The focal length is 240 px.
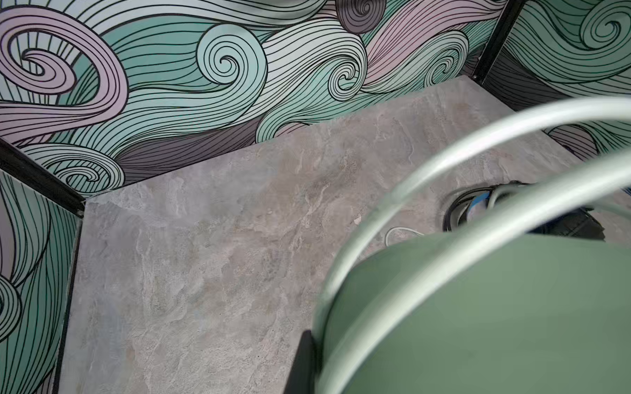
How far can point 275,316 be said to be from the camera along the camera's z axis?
0.402m

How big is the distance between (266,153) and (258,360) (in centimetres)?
43.2

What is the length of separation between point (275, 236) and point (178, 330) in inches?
8.81

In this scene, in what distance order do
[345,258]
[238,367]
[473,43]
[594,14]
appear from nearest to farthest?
1. [345,258]
2. [238,367]
3. [594,14]
4. [473,43]

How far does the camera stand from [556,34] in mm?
602

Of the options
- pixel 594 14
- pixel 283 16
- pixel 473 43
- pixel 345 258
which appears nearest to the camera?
pixel 345 258

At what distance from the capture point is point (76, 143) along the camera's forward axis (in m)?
0.504

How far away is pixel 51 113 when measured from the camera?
0.452m

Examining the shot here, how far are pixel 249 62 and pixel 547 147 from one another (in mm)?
742

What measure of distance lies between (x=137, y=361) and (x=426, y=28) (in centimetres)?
91.7

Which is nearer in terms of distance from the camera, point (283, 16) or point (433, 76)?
point (283, 16)

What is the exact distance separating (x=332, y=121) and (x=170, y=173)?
0.444 meters

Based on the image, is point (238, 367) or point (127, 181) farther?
point (127, 181)

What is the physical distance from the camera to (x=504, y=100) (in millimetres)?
759

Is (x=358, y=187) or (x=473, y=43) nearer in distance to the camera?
(x=358, y=187)

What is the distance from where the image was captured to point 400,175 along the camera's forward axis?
22.05 inches

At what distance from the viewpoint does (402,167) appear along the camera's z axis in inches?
22.54

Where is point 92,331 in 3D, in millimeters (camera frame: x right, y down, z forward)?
(-387, 219, 403)

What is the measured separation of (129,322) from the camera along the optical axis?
1.340 feet

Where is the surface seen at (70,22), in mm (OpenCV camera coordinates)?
(-385, -257, 385)

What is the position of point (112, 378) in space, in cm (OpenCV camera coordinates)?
(-32.1, 26.8, 36.3)

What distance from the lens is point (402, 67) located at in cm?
68.6

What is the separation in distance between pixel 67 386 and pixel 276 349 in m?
0.331
